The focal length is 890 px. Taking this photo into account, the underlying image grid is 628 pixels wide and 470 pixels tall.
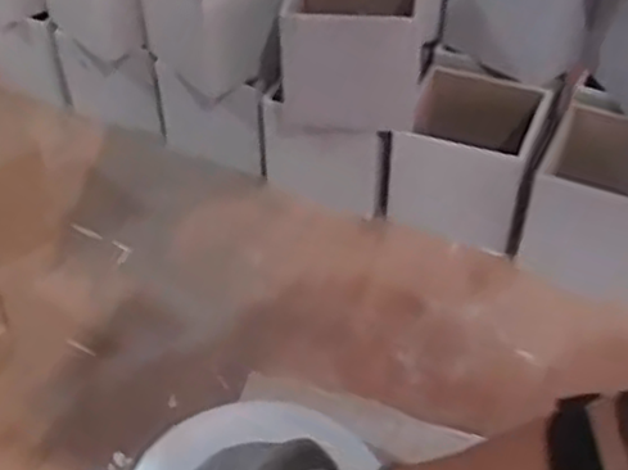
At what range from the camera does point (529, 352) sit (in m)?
0.731

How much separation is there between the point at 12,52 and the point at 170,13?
257 millimetres

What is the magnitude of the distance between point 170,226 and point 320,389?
242 mm

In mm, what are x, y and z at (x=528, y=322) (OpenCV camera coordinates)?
(175, 72, 748)

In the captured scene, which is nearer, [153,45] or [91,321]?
[91,321]

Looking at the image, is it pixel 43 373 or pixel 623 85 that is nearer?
pixel 43 373

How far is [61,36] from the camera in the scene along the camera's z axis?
0.915m

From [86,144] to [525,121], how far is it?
0.460m

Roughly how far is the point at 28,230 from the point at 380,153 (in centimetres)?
32.9

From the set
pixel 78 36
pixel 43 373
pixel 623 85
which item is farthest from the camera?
pixel 78 36

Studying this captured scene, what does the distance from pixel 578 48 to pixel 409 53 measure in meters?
0.170

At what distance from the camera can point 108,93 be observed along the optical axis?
3.065ft

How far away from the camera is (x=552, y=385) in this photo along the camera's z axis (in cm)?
70.9

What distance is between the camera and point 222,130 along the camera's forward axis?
875 mm

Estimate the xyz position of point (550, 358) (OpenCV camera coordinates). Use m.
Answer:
(0.186, 0.099, 0.726)

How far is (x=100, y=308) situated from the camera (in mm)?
774

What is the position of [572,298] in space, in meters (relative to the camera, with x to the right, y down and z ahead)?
(0.215, 0.054, 0.770)

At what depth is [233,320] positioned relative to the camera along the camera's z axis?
77.0 centimetres

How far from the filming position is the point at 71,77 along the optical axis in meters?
0.946

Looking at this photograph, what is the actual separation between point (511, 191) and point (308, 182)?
18.5 cm

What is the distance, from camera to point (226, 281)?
80.2 centimetres

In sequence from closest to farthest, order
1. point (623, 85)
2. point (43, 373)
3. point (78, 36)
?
point (43, 373) → point (623, 85) → point (78, 36)

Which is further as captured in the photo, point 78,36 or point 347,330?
point 78,36
